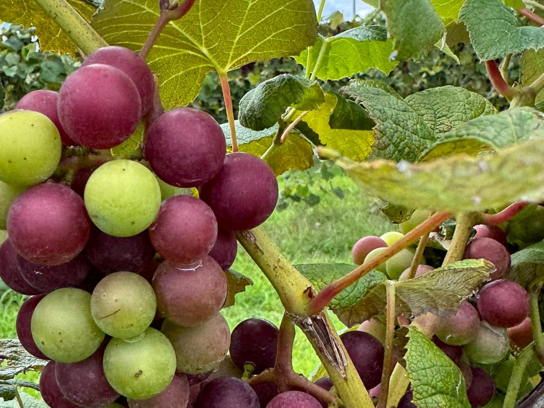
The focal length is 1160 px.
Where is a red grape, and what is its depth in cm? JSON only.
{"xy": [185, 147], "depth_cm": 30.4}
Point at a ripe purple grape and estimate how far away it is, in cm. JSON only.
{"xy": [98, 106], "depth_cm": 29.5}
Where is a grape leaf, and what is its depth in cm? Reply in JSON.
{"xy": [213, 18], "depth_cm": 40.1}
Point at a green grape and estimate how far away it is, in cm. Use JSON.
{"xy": [21, 148], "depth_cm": 29.8}
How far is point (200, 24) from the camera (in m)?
0.403
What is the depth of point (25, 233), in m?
0.298
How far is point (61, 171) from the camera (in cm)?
31.5
